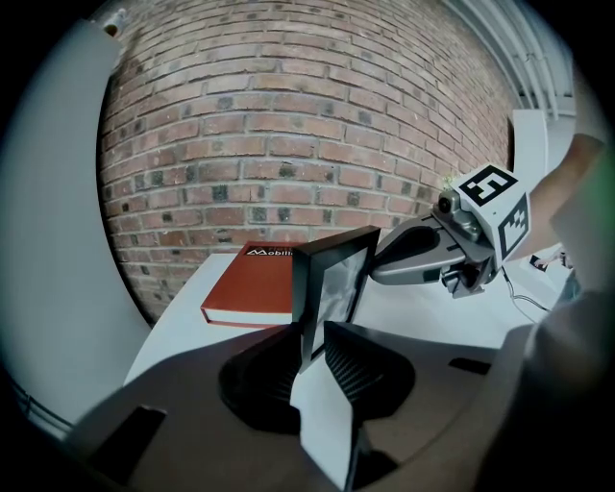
Under 0.2m from the camera, the spot at pixel x=334, y=184? Return a boolean. -> false
Given 0.5m, is the spot at pixel x=356, y=145 nearer the camera than that? Return a boolean. -> true
Tell me the distance from the viewpoint to the spot at pixel x=317, y=369. -> 0.144m
Where along the depth axis is the spot at pixel x=227, y=240, counting from the camera? -> 0.384m
